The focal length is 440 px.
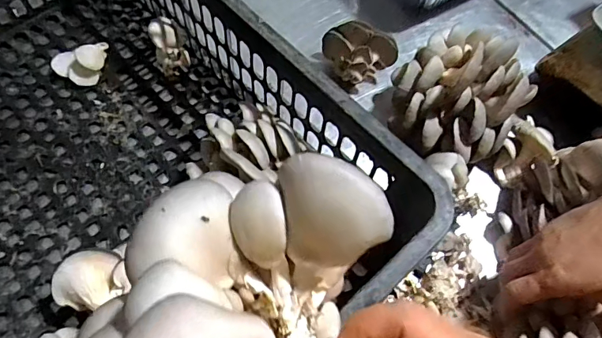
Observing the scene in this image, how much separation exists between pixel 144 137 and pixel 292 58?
0.242 meters

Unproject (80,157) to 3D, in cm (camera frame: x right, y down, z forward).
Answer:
(-26.4, -1.4, 52.9)

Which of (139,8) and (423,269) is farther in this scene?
(139,8)

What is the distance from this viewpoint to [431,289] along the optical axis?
447 millimetres

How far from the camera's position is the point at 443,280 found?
1.454ft

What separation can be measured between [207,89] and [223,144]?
0.579 feet

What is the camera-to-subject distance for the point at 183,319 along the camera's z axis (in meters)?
0.142

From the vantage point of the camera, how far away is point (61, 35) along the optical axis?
2.012 ft

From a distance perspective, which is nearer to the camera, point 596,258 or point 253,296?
point 253,296

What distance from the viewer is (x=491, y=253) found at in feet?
1.626

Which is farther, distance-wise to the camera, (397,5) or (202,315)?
(397,5)

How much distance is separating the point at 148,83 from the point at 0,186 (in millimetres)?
212

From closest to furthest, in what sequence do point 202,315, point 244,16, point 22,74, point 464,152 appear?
1. point 202,315
2. point 244,16
3. point 464,152
4. point 22,74

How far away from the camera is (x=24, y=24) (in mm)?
611

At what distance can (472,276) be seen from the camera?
47.3 cm

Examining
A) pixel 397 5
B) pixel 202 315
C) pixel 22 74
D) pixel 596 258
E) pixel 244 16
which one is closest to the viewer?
pixel 202 315

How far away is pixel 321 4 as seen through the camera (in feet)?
2.134

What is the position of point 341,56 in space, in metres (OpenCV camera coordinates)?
(0.052, -0.143, 0.561)

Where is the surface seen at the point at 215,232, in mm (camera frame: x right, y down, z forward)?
(-38, 28, 195)

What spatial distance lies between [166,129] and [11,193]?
187mm

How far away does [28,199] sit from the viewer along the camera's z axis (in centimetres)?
50.6

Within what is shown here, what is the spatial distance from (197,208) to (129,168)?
36.6 cm

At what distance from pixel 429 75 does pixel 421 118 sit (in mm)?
53
